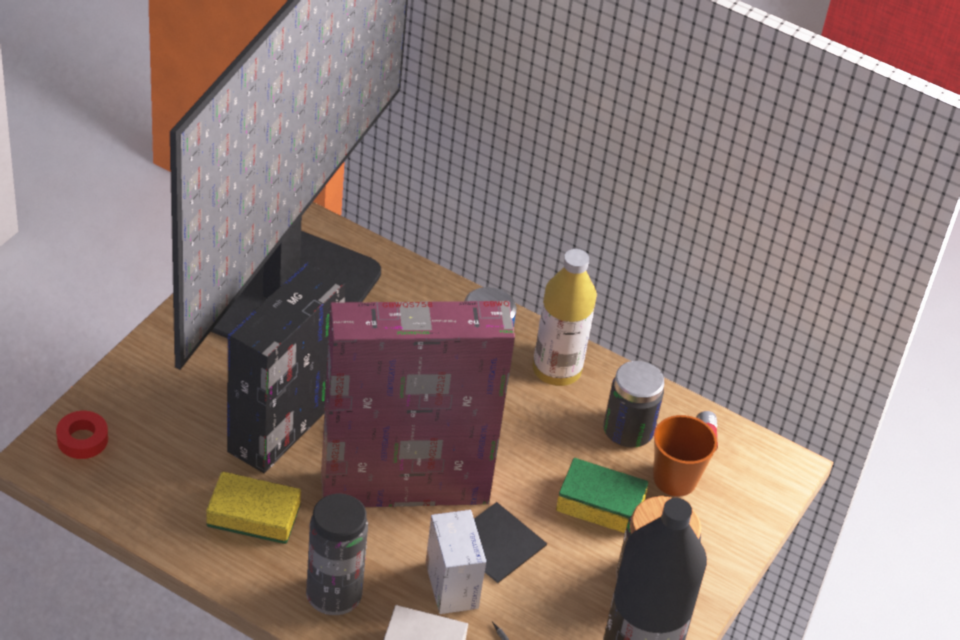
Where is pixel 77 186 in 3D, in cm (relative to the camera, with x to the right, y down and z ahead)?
(-76.1, -25.3, 382.6)

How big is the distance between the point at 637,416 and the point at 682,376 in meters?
0.385

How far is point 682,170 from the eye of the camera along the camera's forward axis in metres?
2.623

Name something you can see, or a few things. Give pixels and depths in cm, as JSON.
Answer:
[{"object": "monitor", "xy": [275, 160], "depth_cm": 240.4}, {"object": "sponge", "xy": [600, 494], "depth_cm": 243.2}]

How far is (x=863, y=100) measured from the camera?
94.57 inches

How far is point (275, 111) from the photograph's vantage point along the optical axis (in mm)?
2346

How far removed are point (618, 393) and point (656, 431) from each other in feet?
0.228

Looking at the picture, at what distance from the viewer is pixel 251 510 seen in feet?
7.780

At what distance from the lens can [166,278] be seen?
3680 mm

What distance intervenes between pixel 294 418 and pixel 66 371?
1161 millimetres

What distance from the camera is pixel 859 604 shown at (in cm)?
331.1

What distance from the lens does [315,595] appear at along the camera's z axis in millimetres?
2295

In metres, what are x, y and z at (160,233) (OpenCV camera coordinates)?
(-0.594, -0.161, 3.759)

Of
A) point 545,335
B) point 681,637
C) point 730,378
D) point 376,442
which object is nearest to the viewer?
point 681,637

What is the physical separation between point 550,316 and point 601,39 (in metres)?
0.360

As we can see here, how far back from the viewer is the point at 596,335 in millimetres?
2901

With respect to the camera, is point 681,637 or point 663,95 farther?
point 663,95

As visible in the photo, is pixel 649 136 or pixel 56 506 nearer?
pixel 56 506
